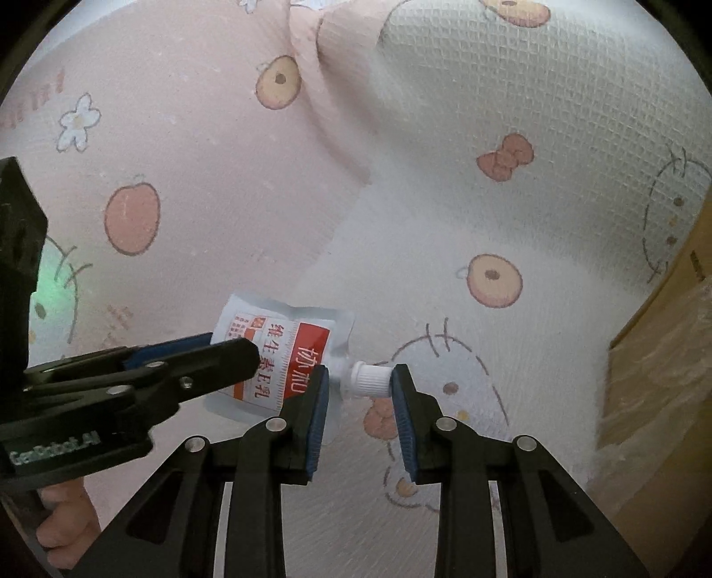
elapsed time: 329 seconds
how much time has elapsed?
329 seconds have elapsed.
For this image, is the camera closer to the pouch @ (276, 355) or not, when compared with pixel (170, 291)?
yes
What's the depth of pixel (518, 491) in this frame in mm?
around 50 millimeters
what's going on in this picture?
black gripper jaws are around the white cap of a small pouch with red chinese text, over a pale cloth with cartoon prints, while a second black gripper reaches in from the left.
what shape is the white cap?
it's a short cylinder with ridges around it.
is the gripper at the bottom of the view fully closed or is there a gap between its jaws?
it's partly open, with a gap between the jaws.
